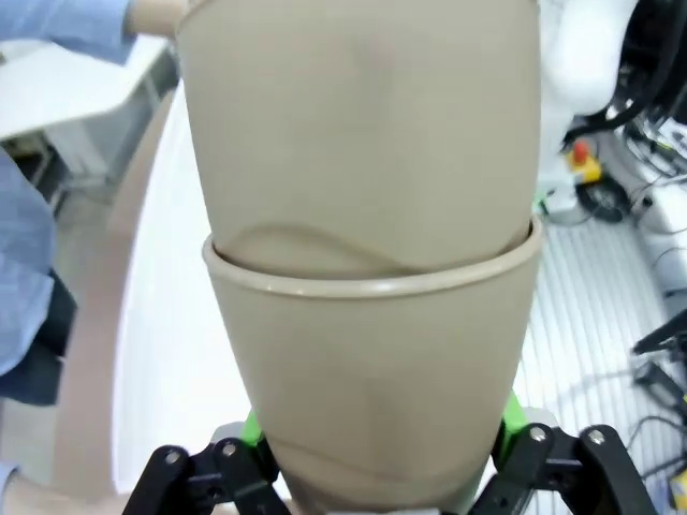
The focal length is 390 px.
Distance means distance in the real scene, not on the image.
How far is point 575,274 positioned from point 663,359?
0.275 m

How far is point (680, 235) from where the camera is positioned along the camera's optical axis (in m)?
0.627

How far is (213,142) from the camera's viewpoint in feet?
0.210

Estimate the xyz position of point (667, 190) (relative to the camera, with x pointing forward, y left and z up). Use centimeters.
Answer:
(70.0, -78.1, 18.0)

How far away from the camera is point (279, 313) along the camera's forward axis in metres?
0.067

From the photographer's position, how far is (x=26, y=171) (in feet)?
6.185

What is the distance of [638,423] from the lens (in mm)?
527

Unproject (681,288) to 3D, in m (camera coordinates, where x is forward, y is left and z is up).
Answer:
(0.619, -0.733, -0.051)

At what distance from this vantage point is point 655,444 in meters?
0.499

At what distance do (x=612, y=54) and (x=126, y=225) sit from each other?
0.798 meters

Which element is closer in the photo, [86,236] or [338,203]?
[338,203]

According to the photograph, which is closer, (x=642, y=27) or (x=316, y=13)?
(x=316, y=13)

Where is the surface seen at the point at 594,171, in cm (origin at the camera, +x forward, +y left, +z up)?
(75.9, -57.9, 21.7)

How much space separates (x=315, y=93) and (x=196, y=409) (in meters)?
0.456

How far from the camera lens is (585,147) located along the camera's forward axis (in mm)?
752

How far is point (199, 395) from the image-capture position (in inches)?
17.09

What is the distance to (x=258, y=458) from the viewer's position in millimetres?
98

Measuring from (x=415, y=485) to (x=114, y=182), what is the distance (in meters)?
2.207

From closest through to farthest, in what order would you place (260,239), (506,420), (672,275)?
(260,239), (506,420), (672,275)

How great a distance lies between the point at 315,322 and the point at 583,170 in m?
0.919

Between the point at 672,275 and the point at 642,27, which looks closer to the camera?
the point at 672,275

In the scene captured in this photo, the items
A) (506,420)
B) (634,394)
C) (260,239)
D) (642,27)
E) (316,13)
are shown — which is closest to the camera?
(316,13)

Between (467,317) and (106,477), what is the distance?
1.705 ft
